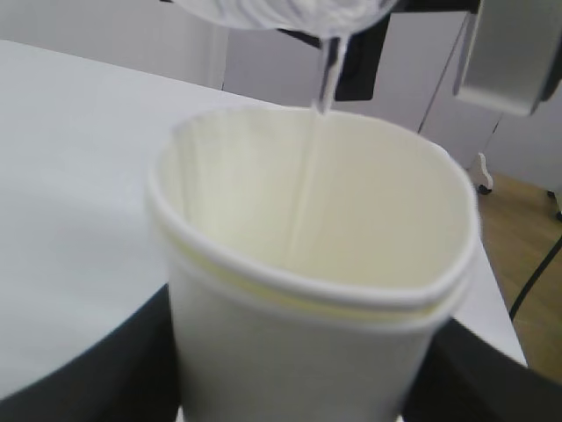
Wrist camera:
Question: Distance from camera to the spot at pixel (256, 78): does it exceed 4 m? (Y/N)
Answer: N.

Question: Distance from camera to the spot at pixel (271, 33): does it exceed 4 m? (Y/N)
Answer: N.

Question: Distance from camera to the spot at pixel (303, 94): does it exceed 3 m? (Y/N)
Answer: N.

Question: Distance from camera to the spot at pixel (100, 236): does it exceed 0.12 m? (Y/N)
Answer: Y.

